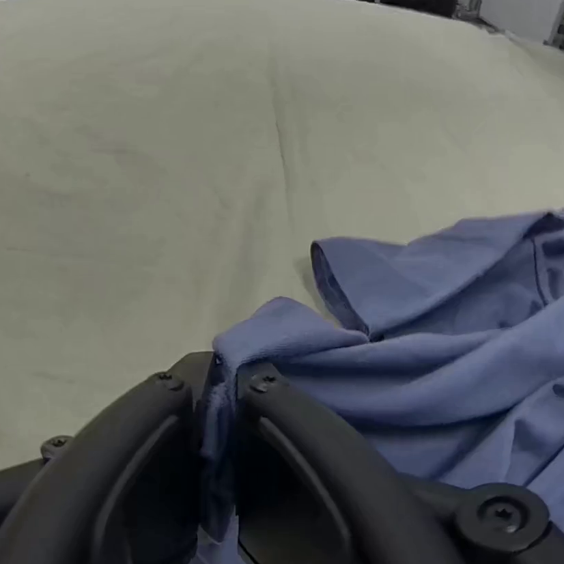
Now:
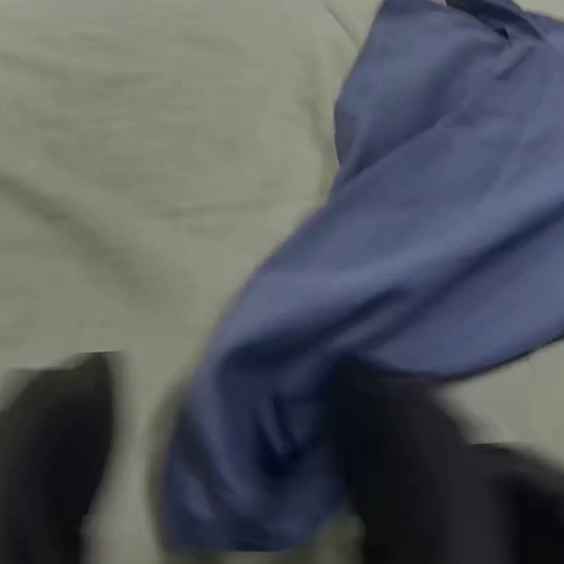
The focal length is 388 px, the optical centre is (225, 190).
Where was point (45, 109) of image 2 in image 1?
out of view
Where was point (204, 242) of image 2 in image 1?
[63, 399]
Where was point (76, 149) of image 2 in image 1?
out of view
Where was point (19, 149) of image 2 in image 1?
out of view
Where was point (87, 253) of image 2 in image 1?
out of view
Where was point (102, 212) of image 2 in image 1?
out of view
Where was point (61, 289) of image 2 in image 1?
out of view
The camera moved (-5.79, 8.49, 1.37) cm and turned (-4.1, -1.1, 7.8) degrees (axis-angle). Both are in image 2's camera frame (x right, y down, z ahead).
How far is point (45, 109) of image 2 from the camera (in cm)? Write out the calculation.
In image 1: out of view, so can't triangulate
Depth by eye ≈ 25.8 cm
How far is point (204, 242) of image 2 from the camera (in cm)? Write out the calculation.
In image 1: (63, 399)
Lens distortion: too large to triangulate
Depth by eye ≈ 17.0 cm
